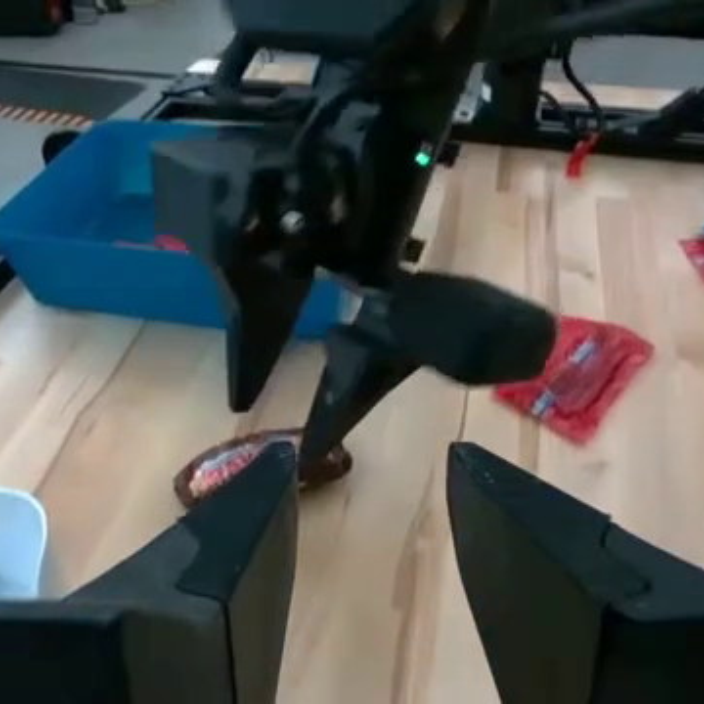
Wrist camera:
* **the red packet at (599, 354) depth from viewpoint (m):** 0.416
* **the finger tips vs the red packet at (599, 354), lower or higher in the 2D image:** lower
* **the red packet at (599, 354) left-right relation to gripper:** right
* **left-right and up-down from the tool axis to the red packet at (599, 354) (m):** right by 0.175 / down by 0.085
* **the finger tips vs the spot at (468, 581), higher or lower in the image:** higher
